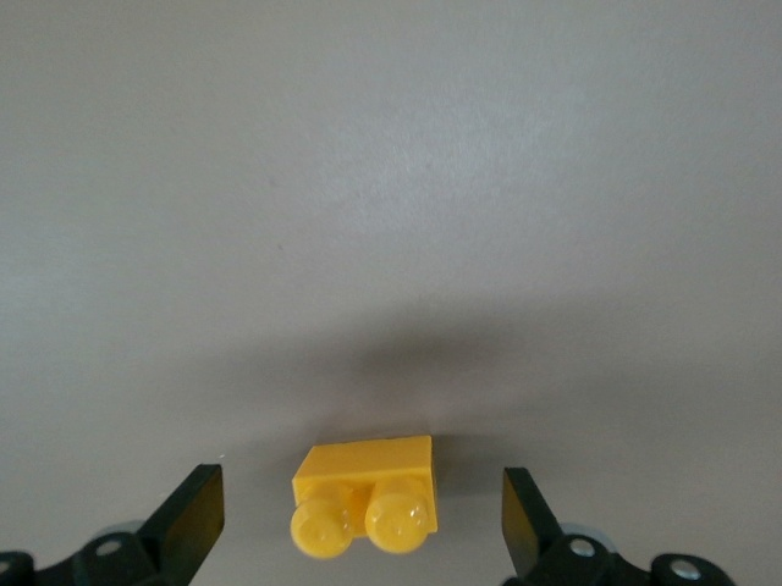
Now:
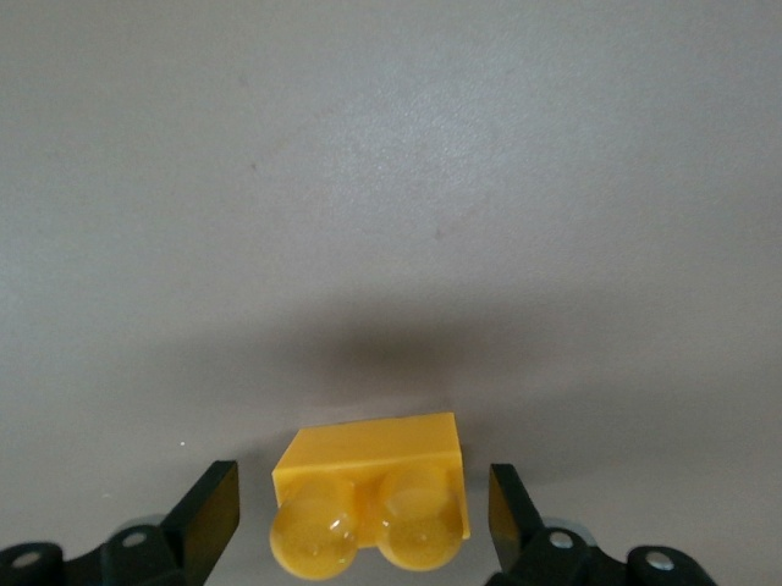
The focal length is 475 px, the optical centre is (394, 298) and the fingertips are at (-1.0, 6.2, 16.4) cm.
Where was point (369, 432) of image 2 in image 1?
[365, 451]
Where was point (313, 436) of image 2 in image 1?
[323, 452]
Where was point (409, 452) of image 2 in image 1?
[393, 467]
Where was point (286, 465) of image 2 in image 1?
[302, 475]
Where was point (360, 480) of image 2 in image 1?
[356, 486]
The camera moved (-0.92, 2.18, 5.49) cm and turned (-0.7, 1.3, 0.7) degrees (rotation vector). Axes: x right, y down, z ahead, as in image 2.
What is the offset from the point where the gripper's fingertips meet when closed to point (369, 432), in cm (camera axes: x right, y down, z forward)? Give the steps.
Same point in image 1: (365, 451)
Lens distortion: small
Without the rotation = (365, 451) rotated by (0.7, -1.3, -0.7) degrees = (356, 445)
Parallax in x = 356 - 369 = -13 px
Pixels from centre = 356 - 394 = -38 px
Depth = (focal length × move right - pixels from centre × move ahead) / parallax = (475 × (-0.92) - (-38) × 5.49) / (-13) = (-437 - (-208.62)) / (-13) = -228.38 / (-13) = 17.6 cm
Right of the camera = (x - centre x) × depth / focal length = (369 - 394) × 17.6 / 475 = -0.9 cm
Down from the camera = (y - centre y) × depth / focal length = (432 - 298) × 17.6 / 475 = 5.0 cm
From the fingertips = (right, down, depth) - fingertips = (-0.9, 5.0, 17.6) - (-1.0, 6.2, 16.4) = (0.1, -1.2, 1.2) cm
Is that point where the fingertips would close? maybe
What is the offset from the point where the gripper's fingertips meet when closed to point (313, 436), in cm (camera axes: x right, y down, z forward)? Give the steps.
Same point in image 1: (323, 452)
Lens distortion: small, but the point shifts too little to triangulate reliably
Depth by eye ≈ 17.8 cm
Right of the camera = (x - centre x) × depth / focal length = (313 - 394) × 17.8 / 475 = -3.0 cm
Down from the camera = (y - centre y) × depth / focal length = (436 - 298) × 17.8 / 475 = 5.2 cm
From the fingertips = (right, down, depth) - fingertips = (-3.0, 5.2, 17.8) - (-1.0, 6.2, 16.4) = (-2.0, -1.0, 1.4) cm
Is that point where the fingertips would close? maybe
